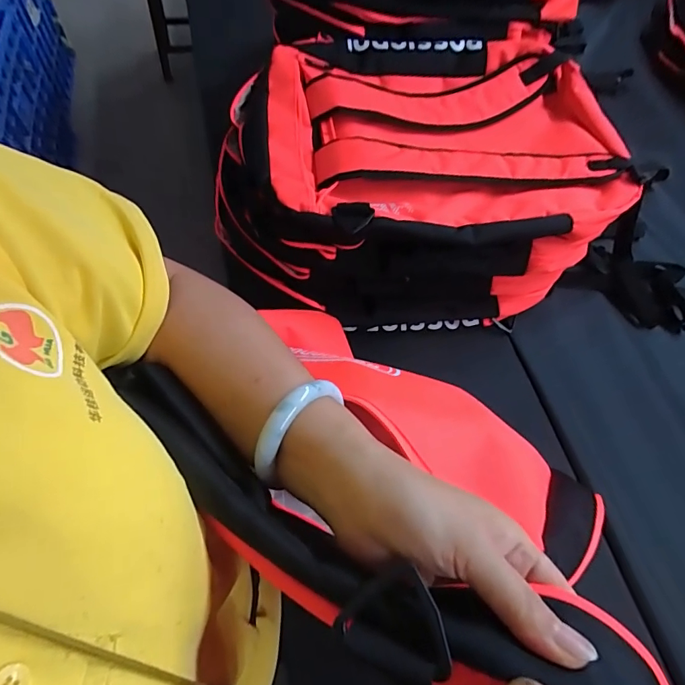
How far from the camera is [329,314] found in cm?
63.0

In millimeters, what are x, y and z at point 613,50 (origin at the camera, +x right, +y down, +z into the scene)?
(691, -746, 1133)

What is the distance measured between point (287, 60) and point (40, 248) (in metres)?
0.570

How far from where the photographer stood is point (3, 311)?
0.185 metres

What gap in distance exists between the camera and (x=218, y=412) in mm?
281

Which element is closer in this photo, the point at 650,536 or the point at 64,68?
the point at 650,536

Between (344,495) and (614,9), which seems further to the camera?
(614,9)

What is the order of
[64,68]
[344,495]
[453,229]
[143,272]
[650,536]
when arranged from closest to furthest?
[344,495], [143,272], [453,229], [650,536], [64,68]

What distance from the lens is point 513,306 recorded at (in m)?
0.677

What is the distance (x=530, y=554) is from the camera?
22.4cm

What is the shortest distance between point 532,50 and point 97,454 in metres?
0.861

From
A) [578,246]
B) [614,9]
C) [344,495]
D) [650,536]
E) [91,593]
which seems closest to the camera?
[91,593]

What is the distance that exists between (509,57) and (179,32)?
6.762 feet

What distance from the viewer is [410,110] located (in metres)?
0.694

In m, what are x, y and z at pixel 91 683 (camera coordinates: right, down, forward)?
(-0.092, 0.124, 0.162)

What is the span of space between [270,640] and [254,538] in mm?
200

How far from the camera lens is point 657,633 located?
650 mm

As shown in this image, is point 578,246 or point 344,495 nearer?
point 344,495

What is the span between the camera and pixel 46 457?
17.0 centimetres

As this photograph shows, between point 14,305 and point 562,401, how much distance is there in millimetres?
767

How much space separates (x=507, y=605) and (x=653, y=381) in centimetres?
67.4

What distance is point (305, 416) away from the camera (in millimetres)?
256

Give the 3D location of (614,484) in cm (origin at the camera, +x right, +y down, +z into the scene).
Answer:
(44.5, 23.2, 72.8)
